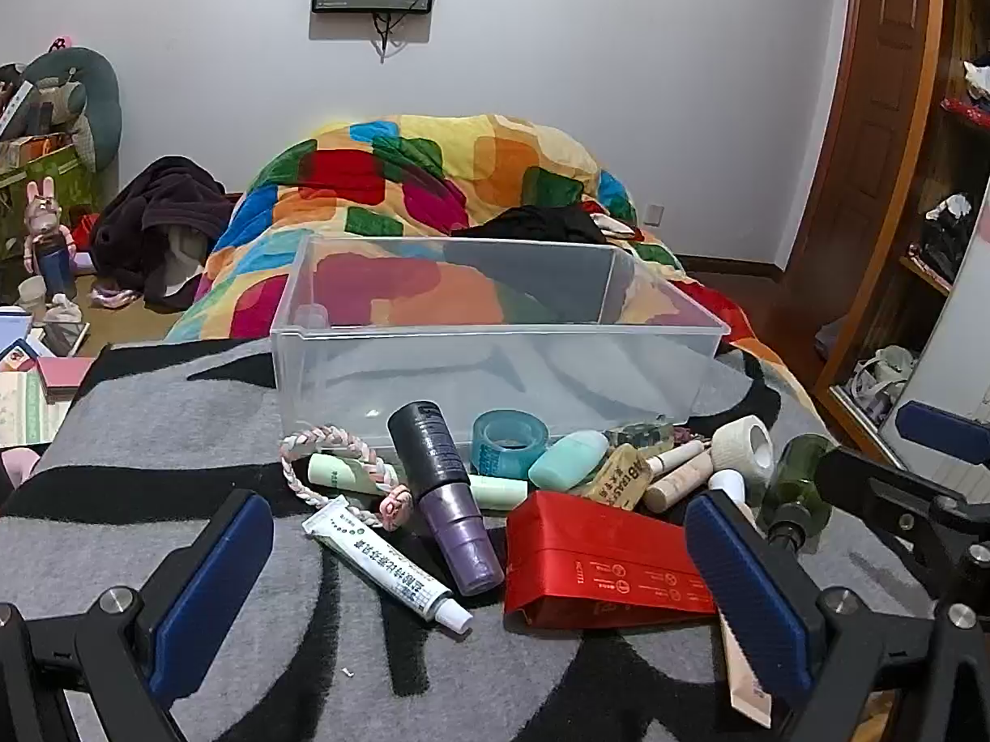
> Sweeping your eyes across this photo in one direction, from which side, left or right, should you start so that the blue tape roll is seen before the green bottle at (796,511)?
left
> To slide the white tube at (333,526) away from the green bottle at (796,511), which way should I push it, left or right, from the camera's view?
left
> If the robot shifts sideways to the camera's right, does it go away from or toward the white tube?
away from
